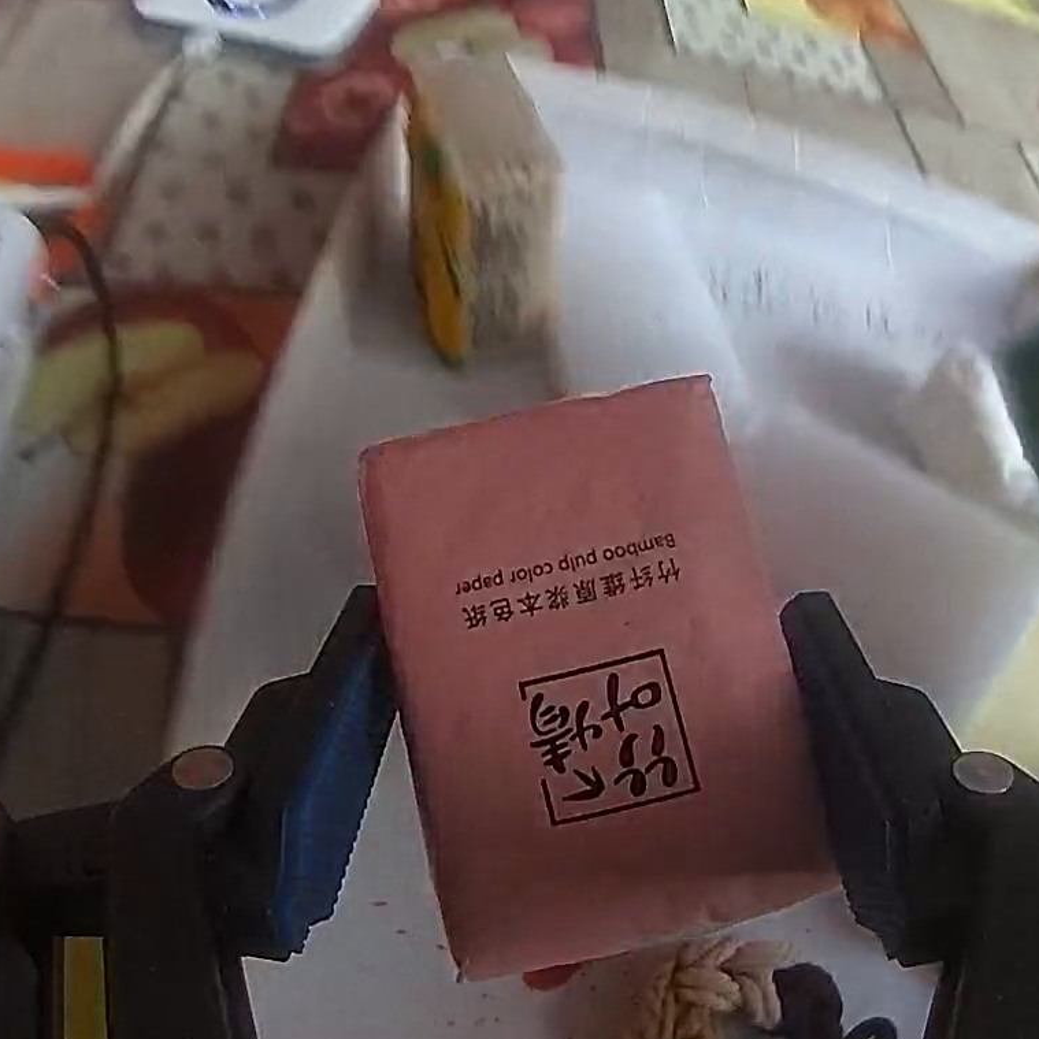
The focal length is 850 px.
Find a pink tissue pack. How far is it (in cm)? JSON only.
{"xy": [585, 665], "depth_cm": 9.4}
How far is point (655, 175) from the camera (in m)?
0.28
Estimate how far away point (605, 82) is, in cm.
26.6
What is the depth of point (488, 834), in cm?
8.8
